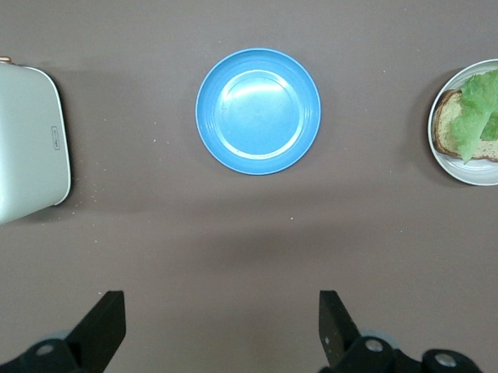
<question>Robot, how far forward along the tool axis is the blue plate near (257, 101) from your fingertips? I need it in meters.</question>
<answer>0.388 meters</answer>
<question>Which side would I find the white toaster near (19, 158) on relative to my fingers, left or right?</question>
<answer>Left</answer>
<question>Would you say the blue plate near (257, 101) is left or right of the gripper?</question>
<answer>Right</answer>
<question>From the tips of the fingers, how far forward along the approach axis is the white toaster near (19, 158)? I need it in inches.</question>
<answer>11.1 inches</answer>
